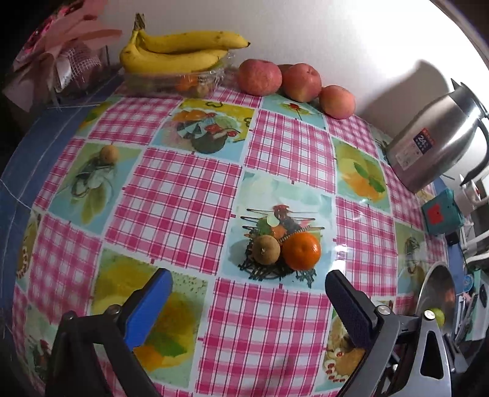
Query: What's the depth of the kiwi at (265, 250) in this frame?
Result: 15.9 centimeters
Query: Edge to edge, how wide is the kiwi at (265, 250)?
Result: 2.5 centimeters
Query: At what distance from the camera does the orange at (301, 250) appear?
Result: 15.6 centimeters
